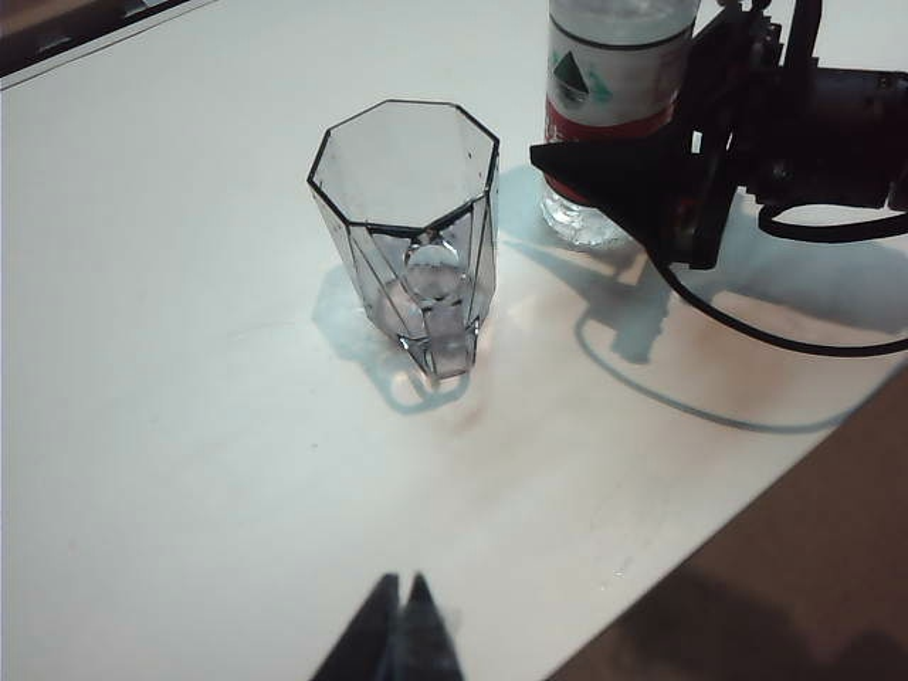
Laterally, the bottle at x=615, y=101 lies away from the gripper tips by three inches to the right.
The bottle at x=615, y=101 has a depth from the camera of eleven inches.
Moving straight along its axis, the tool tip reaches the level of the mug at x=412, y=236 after seven inches.
